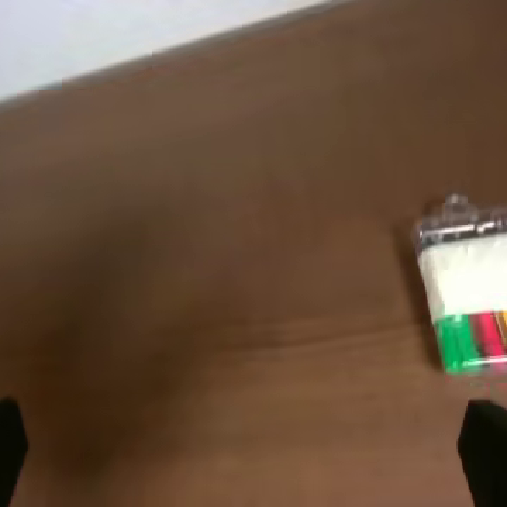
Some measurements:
The battery pack @ <485, 299> is positioned to the gripper's right.
Only counting the approach direction, the battery pack @ <485, 299> is forward of the fingertip plane by 17.3 centimetres.
